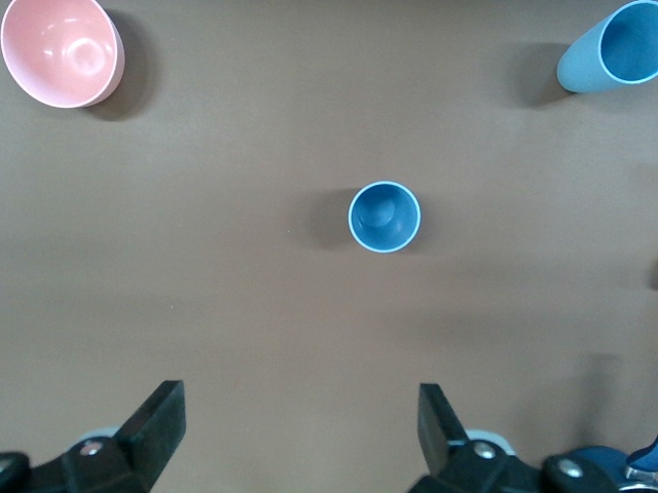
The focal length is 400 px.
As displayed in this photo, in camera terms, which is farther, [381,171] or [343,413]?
[343,413]

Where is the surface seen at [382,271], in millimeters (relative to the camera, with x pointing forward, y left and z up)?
(555, -71, -33)

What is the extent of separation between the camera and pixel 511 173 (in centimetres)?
52.6

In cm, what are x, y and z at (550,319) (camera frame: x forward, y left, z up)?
(56.1, -31.1, -10.2)

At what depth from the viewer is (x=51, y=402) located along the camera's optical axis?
1.991 ft

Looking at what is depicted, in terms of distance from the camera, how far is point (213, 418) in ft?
1.985

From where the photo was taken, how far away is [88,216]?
0.551 metres

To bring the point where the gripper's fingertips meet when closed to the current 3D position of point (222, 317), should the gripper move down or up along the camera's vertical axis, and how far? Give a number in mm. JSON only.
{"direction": "down", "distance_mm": 41}

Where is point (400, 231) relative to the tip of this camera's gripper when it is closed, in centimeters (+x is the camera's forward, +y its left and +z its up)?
(31.2, -9.3, 7.9)

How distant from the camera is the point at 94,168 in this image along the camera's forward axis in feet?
1.767

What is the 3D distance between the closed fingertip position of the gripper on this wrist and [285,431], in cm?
49.8

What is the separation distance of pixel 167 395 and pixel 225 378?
489mm

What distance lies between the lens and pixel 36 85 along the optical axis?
47.8 cm

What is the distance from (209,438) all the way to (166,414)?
551mm

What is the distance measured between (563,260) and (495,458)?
52.7cm

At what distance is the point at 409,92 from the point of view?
0.510 meters

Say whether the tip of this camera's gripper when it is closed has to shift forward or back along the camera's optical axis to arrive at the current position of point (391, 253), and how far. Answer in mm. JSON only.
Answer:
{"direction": "forward", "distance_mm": 386}

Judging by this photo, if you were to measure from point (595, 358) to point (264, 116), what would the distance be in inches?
22.78

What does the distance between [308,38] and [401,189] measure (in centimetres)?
23.6

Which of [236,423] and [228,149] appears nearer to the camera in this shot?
[228,149]

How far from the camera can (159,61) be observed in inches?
20.11

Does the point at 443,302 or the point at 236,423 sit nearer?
the point at 443,302

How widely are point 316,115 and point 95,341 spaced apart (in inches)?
18.12

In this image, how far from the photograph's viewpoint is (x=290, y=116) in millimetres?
520

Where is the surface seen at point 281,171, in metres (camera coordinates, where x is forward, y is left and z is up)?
(0.533, 0.067, 0.103)
